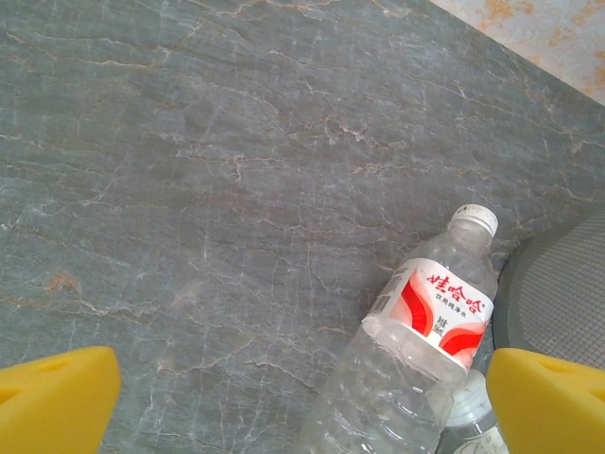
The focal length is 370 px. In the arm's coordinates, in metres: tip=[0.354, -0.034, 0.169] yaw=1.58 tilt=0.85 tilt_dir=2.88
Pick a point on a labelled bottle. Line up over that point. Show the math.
Labelled bottle: at (385, 401)
Where the gripper would land: (233, 367)
Error right in the image ~ 0.077 m
Error up in the image ~ -0.018 m
Image right, in the arm's axes = (cos(yaw), sin(yaw)) = (cos(1.58), sin(1.58)) = (-0.009, 1.000)
Image up, in the arm's axes = (-sin(yaw), cos(yaw)) = (-1.000, -0.009)
Move = error right * image right + error up * image up = 0.077 * (-0.009, 1.000) + (-0.018) * (-1.000, -0.009) = (0.017, 0.077) m
Target = tip + move = (0.354, -0.034) + (0.017, 0.077) = (0.371, 0.043) m
Distance to move = sqrt(0.017**2 + 0.077**2) = 0.079 m
Lined up already (within 0.02 m)? 0.079 >= 0.02, so no
